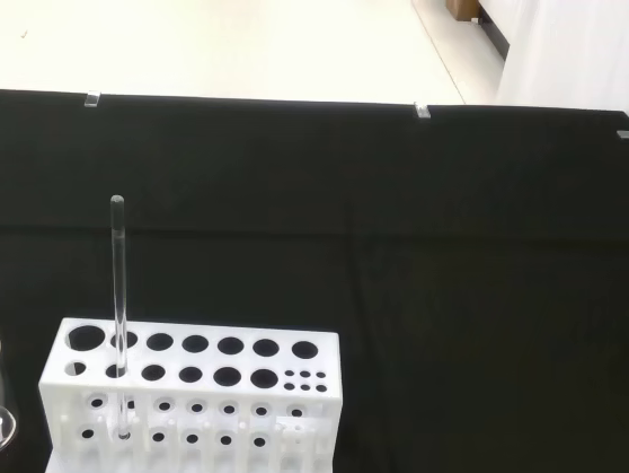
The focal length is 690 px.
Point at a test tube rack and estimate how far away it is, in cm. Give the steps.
Position in the image: (235, 406)
Edge pixels: (43, 402), (339, 416)
Size in pixels = √((339 − 43)² + (416 − 402)²) = 296 px
True size ≈ 22.7 cm
Depth = focal length × true size ÷ size in pixels = 690 × 22.7 ÷ 296 = 52.9 cm
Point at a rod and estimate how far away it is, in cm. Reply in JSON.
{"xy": [116, 202], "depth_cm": 43.0}
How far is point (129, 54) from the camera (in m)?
2.330
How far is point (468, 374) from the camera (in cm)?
66.0
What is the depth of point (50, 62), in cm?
225.2
